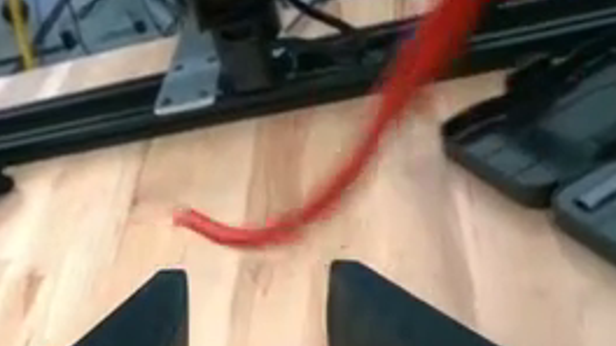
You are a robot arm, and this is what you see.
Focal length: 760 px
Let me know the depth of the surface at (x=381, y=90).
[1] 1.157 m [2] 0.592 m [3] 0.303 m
2
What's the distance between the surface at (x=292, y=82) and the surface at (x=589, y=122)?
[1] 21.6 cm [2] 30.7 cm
1
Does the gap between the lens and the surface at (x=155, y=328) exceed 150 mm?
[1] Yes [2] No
2
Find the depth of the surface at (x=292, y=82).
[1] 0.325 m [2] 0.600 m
2
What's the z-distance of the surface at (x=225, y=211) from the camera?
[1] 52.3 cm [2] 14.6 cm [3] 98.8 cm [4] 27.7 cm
1
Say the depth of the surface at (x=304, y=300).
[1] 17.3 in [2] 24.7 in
1
